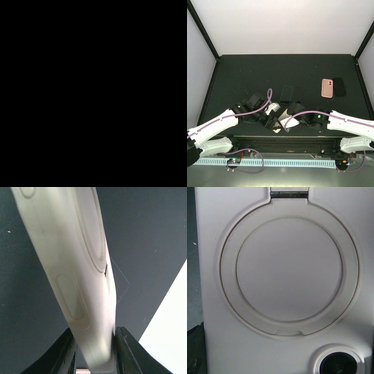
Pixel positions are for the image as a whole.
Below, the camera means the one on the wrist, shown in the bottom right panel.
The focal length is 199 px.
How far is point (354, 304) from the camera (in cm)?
8.2
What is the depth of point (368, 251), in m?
0.079
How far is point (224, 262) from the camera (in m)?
0.081
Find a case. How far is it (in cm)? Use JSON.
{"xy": [287, 261], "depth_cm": 8.1}
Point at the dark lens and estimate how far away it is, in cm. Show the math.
Position in the image: (340, 367)
Endpoints: (319, 368), (356, 368)
Span in the image = 356 - 319 = 37 px
Actual span ≈ 1.6 cm
Depth = focal length * actual span / span in the image = 199 * 1.6 / 37 = 8.6 cm
